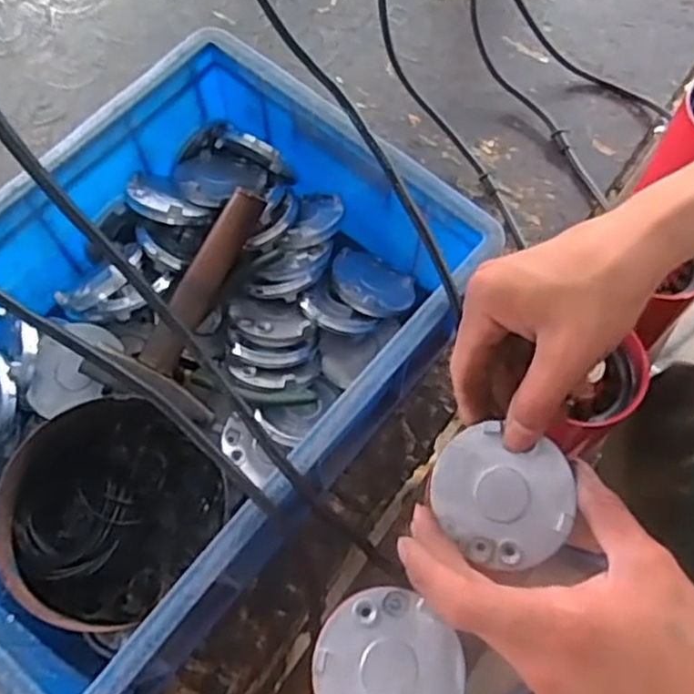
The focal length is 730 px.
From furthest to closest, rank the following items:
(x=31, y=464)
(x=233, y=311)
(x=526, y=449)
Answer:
(x=233, y=311) → (x=31, y=464) → (x=526, y=449)

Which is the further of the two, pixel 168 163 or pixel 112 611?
pixel 168 163

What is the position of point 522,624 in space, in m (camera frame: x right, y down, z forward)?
(0.076, 0.117, 0.322)

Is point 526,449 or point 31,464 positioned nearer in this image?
point 526,449

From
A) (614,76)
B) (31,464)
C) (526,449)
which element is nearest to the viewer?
(526,449)

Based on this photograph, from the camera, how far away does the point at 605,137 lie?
70.0 centimetres

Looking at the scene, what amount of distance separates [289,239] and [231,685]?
32.8 centimetres

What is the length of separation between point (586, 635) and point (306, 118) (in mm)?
403

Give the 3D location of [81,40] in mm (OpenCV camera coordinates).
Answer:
(-281, -327, 756)

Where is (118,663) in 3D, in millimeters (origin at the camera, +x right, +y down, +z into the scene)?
(-121, 166, 412)

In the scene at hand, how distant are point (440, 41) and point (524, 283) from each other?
0.497 m

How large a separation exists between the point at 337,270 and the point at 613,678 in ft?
1.213

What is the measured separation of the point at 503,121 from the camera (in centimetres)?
70.8

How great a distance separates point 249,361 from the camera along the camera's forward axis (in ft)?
1.867

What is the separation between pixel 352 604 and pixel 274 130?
1.244 ft

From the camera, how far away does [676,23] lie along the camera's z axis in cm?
76.2

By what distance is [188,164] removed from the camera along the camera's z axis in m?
0.612

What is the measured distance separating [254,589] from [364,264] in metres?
0.271

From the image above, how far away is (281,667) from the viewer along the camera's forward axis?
54.7 cm

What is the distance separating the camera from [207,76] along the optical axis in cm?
58.5

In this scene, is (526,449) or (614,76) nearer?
(526,449)

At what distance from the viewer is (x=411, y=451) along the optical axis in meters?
0.599

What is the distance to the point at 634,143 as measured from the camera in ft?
2.296
